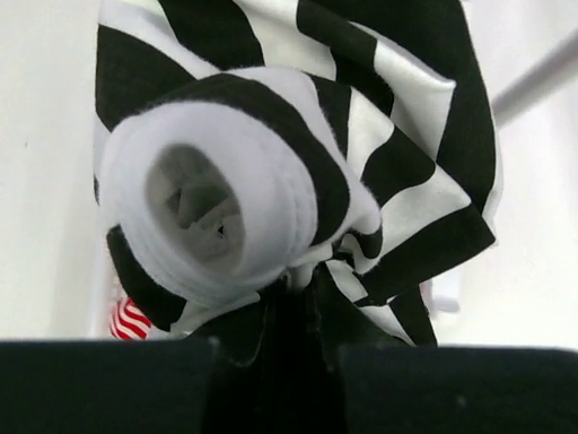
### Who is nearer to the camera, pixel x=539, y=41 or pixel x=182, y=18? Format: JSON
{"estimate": "pixel x=182, y=18"}

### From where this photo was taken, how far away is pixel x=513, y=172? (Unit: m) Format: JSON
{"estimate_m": 0.489}

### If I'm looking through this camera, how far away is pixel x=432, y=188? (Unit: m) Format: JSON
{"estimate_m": 0.126}

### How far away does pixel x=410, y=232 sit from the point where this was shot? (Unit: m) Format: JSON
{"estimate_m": 0.135}

